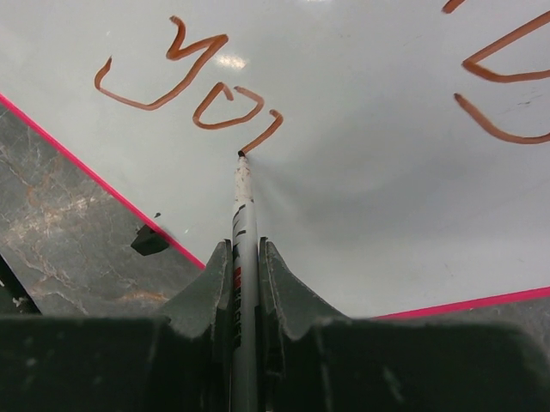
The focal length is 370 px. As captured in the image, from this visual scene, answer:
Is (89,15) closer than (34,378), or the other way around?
(34,378)

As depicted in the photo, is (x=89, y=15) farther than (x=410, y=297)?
No

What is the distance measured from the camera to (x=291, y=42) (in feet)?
0.452

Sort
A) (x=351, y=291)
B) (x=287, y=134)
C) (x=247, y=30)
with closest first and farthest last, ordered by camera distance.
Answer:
(x=247, y=30) → (x=287, y=134) → (x=351, y=291)

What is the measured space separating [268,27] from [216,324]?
111mm

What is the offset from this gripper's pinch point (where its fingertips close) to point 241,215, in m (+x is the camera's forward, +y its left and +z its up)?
(0.001, 0.003, 0.014)

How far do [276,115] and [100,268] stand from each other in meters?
0.191

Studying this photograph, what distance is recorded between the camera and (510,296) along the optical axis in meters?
0.195

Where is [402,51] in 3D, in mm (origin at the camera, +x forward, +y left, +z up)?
(130, -44, 53)

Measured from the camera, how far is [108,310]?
28.1 cm

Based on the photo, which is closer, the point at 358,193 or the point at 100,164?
the point at 358,193

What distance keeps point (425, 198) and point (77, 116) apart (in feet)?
0.590

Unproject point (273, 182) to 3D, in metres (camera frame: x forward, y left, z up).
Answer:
(0.187, 0.001, 0.012)

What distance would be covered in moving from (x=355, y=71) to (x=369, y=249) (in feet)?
0.319

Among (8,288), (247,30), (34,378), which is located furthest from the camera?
(8,288)

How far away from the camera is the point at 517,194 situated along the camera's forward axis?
0.155 metres

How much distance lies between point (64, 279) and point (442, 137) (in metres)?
0.263

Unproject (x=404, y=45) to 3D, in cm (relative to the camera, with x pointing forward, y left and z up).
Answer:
(12.9, -4.4, 5.4)

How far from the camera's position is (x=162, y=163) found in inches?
7.85

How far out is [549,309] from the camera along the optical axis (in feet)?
1.288

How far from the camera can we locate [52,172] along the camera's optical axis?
24.3cm

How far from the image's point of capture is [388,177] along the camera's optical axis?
0.167 m

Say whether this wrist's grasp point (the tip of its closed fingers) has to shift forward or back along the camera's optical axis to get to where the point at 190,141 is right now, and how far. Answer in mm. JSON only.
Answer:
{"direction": "forward", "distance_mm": 34}

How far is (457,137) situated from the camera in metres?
0.146

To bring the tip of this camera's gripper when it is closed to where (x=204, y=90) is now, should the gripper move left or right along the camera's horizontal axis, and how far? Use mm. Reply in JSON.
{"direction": "left", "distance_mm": 20}

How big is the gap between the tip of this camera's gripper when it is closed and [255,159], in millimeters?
50
